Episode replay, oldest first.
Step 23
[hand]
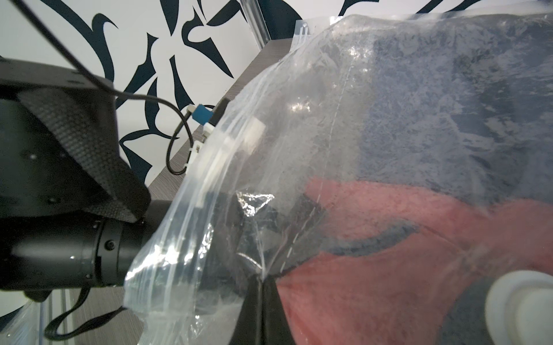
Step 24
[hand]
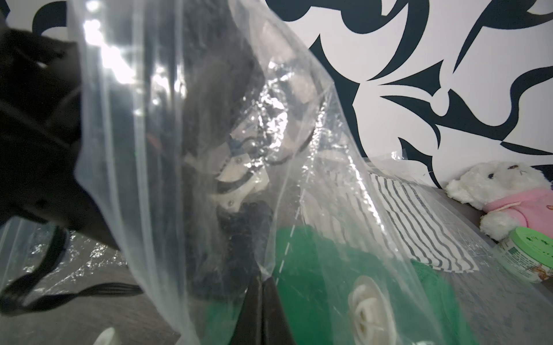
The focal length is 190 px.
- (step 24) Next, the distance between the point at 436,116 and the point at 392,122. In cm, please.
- 8.8 cm.
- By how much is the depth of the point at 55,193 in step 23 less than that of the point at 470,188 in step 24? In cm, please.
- 34.4 cm.
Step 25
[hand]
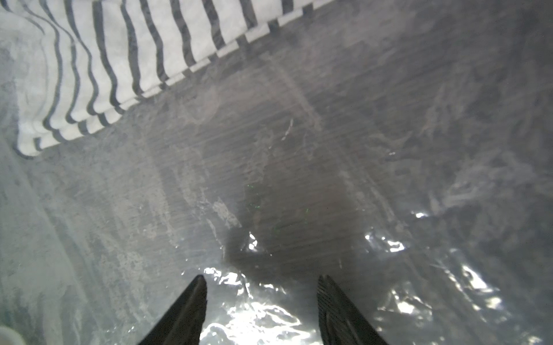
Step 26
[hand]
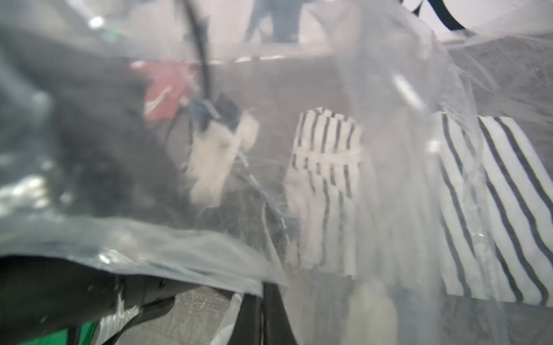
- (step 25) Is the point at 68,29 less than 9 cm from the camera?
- No.
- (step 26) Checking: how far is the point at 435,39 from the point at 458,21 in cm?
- 7.0 cm.
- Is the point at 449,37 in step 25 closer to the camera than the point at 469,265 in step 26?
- Yes.
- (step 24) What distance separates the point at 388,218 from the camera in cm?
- 35.4 cm.
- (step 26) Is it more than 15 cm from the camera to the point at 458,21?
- Yes.
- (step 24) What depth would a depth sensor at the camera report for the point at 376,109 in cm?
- 45.3 cm.
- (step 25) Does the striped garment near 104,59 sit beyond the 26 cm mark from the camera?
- No.
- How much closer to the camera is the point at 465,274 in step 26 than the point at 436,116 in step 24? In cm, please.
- 25.7 cm.
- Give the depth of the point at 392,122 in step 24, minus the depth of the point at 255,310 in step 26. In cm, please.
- 38.8 cm.
